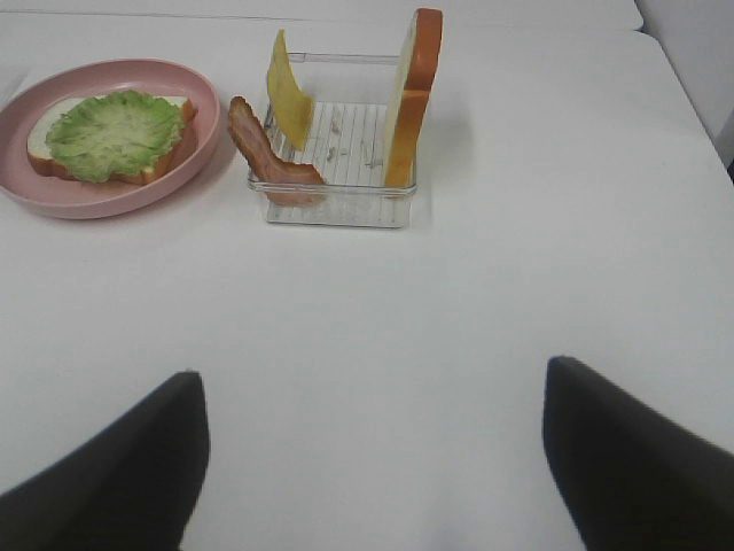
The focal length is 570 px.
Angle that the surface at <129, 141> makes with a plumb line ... 78°
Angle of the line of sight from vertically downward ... 38°
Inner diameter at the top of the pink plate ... 0.198 m
